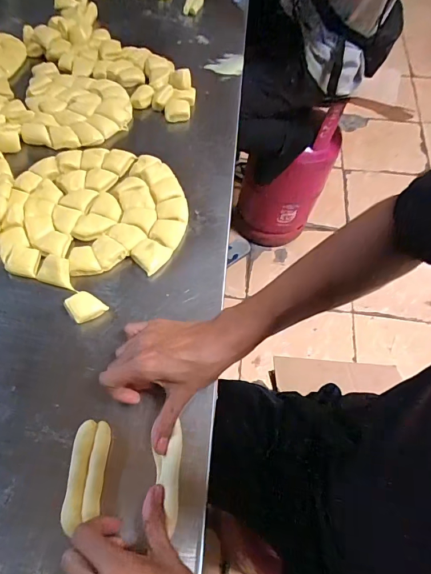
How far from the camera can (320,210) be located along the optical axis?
1975mm

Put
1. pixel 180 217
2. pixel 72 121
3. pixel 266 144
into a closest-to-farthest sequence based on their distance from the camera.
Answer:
pixel 180 217 → pixel 72 121 → pixel 266 144

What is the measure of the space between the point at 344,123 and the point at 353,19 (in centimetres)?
126.7

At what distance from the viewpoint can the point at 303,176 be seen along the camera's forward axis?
1.40 meters

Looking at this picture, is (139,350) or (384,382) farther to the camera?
(384,382)

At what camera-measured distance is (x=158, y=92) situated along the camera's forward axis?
673 mm

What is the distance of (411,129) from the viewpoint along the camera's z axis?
214.7cm

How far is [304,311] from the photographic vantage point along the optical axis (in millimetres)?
406

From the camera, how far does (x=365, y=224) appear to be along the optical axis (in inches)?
17.12

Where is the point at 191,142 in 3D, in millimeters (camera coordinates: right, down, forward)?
(-48, -234, 658)

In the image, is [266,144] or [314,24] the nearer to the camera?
[314,24]

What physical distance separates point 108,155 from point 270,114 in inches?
27.21

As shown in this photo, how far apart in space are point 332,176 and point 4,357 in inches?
73.89

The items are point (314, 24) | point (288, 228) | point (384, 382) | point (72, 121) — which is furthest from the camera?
point (288, 228)

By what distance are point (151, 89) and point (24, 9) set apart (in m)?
0.78

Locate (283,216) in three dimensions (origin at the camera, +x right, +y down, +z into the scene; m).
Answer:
(0.241, -0.251, 1.517)

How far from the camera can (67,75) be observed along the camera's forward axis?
70.0 centimetres

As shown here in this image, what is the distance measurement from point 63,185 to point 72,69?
294mm

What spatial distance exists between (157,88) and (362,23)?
630 mm

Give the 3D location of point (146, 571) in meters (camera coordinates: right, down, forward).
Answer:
(-0.053, 0.219, 0.253)

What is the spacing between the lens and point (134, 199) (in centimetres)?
54.1

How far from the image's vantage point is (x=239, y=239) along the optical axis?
162.2cm

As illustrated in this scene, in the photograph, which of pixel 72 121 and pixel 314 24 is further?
pixel 314 24
